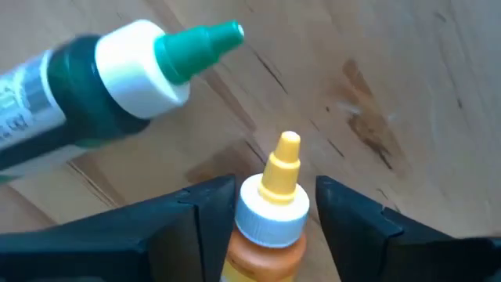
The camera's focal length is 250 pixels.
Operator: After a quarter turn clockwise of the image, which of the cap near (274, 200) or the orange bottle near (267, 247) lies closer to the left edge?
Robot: the orange bottle
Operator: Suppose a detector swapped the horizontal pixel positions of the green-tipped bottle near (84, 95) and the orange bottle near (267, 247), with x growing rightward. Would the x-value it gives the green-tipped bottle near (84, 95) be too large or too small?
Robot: too large
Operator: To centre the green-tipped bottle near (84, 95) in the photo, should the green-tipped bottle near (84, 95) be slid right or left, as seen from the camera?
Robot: right
